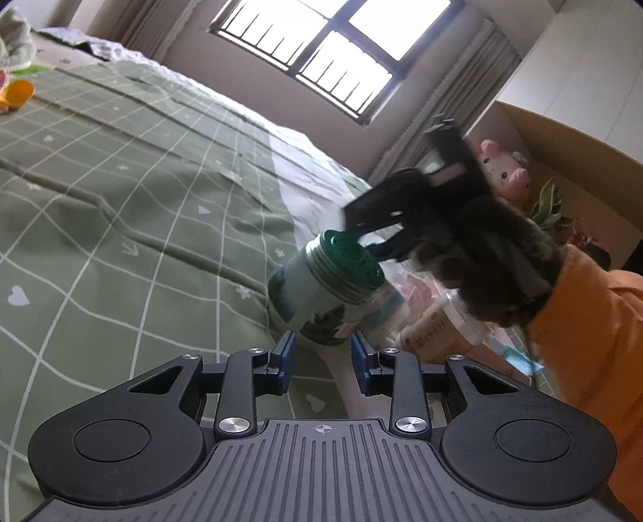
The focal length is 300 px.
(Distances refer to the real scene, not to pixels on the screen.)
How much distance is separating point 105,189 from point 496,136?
1.810 m

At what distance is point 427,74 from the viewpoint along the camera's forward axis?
190.8 cm

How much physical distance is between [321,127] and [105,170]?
205.2 cm

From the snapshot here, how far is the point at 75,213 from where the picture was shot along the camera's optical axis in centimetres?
15.6

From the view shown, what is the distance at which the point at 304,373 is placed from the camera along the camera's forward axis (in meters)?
0.209

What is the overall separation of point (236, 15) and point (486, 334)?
7.415ft

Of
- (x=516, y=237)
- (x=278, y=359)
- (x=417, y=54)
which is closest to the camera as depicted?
(x=278, y=359)

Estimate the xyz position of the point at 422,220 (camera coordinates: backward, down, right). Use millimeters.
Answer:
(-252, -38, 87)

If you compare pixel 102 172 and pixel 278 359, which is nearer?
pixel 278 359

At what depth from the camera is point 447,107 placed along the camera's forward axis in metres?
1.958

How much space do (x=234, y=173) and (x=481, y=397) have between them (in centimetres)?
44.3

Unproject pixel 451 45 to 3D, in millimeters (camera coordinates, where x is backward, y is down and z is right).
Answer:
(-1771, -1752, 1022)

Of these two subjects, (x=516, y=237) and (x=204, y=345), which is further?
(x=516, y=237)

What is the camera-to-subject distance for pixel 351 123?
206.7cm

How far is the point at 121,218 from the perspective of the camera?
19.5 cm

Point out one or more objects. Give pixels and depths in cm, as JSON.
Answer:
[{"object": "cream cup", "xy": [434, 333], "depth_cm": 30.8}, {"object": "green-lidded jar", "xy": [322, 289], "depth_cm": 21.9}]

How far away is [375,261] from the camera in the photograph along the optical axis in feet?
0.842

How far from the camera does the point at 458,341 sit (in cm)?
29.5
